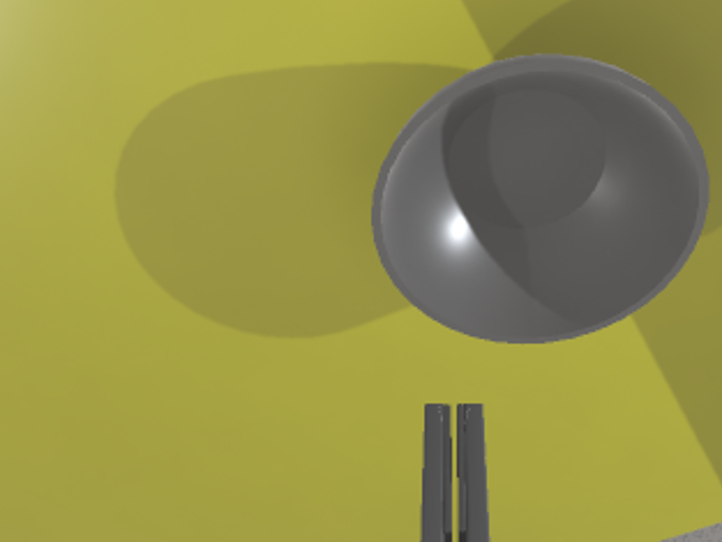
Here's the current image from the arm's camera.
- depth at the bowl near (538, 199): 27.6 cm
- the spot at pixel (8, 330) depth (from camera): 33.7 cm
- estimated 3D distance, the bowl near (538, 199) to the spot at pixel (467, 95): 5.4 cm
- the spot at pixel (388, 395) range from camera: 34.9 cm
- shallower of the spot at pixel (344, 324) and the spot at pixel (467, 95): The spot at pixel (467, 95)
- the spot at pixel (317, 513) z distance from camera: 40.7 cm
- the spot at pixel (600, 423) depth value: 35.3 cm
